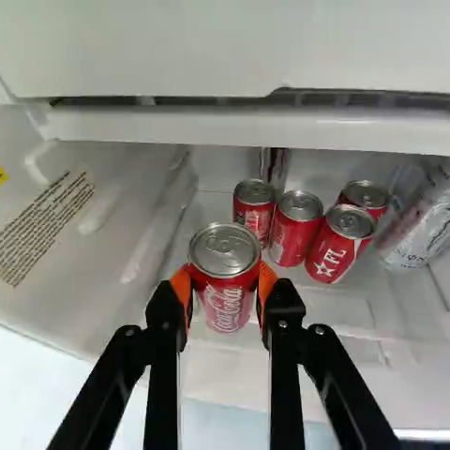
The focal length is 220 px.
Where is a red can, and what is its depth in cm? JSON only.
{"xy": [348, 227], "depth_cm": 24.9}
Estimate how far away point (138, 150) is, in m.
0.25
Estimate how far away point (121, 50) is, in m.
0.09
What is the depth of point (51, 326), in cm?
16.0
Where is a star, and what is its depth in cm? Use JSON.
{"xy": [322, 271], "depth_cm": 29.6}
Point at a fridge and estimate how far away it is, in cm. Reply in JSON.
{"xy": [114, 119], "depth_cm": 12.0}
